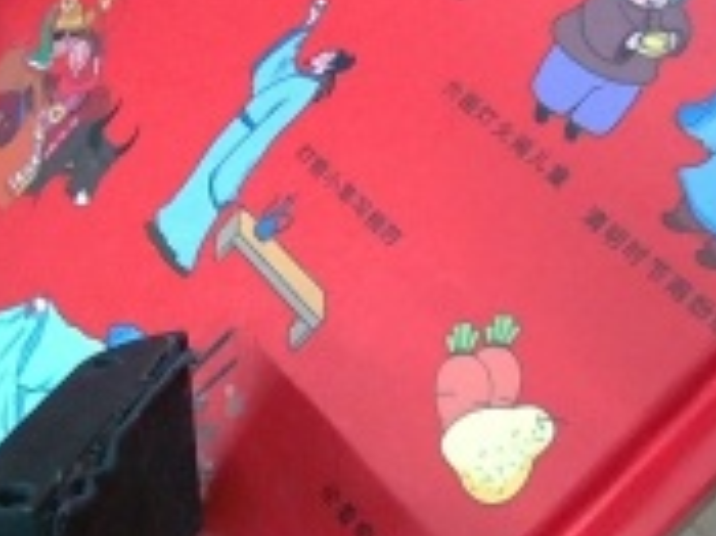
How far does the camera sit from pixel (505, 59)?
9.1 cm
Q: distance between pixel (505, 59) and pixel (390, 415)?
3.8 cm
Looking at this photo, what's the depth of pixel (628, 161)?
8.2 cm
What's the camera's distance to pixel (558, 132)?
8.6 cm
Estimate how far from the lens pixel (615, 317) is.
7.8 cm
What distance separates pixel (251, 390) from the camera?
9.4 cm
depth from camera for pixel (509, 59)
9.0 cm
